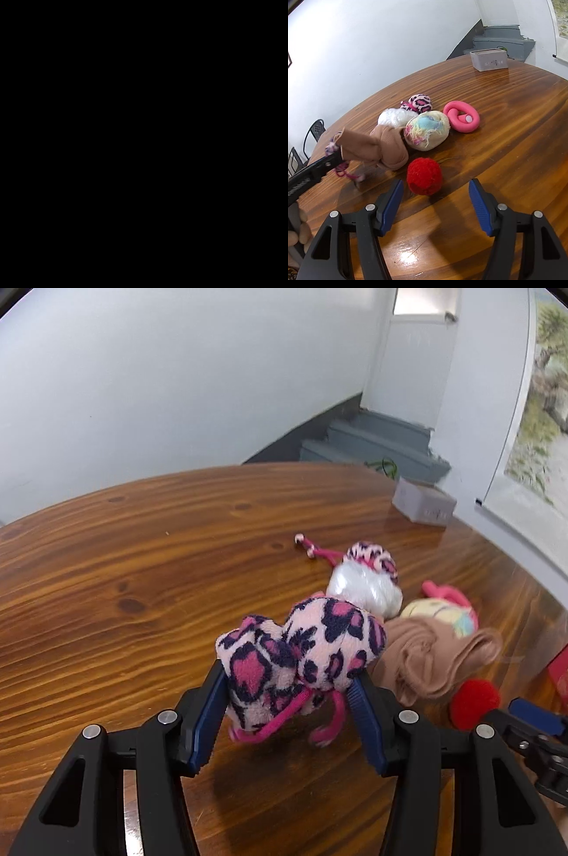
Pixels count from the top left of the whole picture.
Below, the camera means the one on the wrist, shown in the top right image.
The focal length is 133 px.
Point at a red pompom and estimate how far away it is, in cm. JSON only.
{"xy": [425, 175], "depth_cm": 12.3}
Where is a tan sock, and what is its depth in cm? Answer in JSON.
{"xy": [387, 148], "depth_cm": 15.3}
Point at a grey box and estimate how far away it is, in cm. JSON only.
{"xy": [489, 60], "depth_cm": 31.4}
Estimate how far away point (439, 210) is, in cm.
12.9
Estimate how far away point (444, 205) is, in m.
0.131
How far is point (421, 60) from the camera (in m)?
1.459
